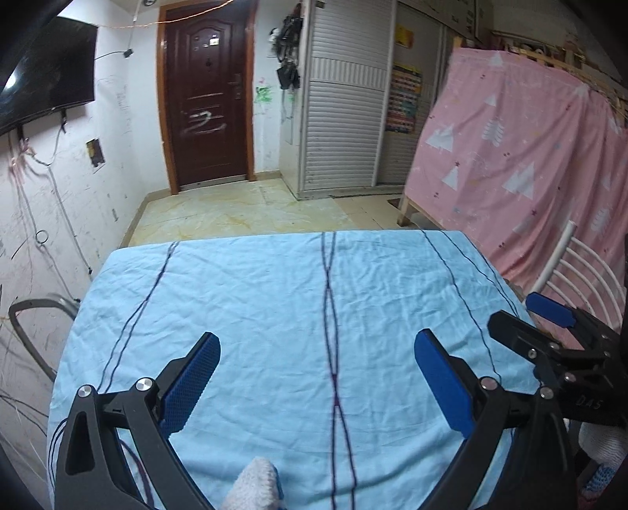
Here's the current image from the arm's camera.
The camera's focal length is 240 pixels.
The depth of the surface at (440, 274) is 280 mm.
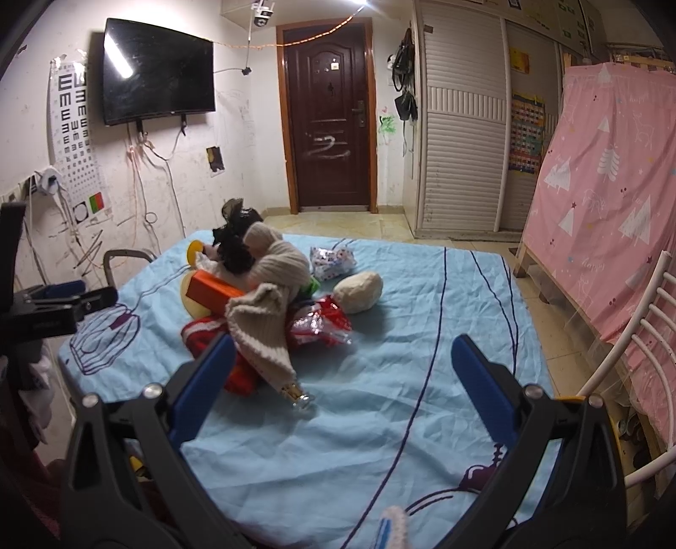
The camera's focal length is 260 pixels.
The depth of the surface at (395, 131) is 2194 mm.
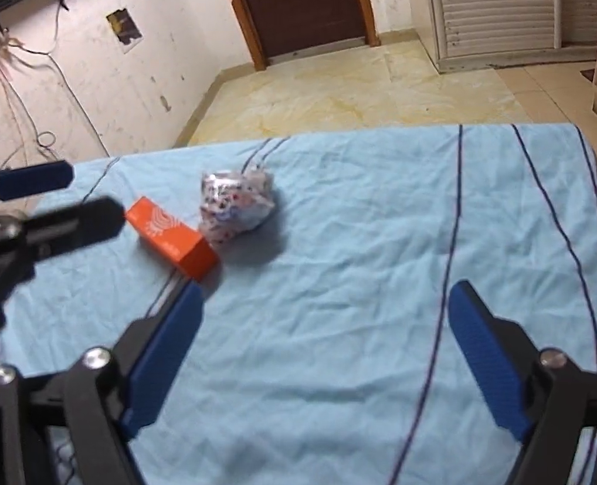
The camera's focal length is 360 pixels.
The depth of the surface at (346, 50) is 2198 mm.
